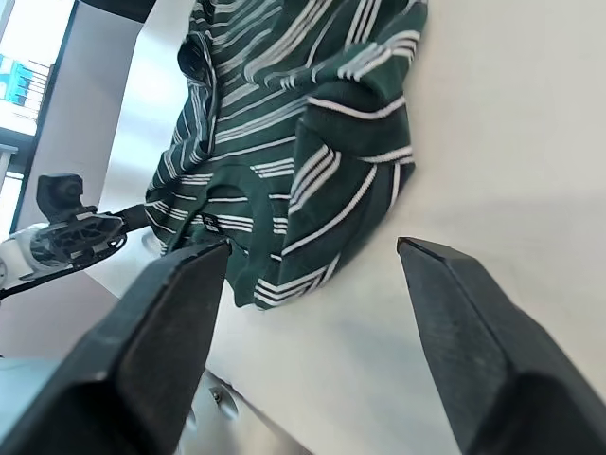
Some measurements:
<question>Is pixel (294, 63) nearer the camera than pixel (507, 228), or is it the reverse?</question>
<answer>pixel (507, 228)</answer>
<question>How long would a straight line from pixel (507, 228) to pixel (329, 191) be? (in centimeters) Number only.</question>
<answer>7.5</answer>
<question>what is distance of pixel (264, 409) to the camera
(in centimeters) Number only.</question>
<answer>19.5</answer>
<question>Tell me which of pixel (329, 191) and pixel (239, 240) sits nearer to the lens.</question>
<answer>pixel (329, 191)</answer>
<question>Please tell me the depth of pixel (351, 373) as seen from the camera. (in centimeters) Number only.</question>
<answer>14.8</answer>
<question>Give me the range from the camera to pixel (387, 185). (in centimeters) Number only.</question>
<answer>13.7</answer>
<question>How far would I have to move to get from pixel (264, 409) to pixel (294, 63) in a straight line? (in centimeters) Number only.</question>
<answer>23.5</answer>
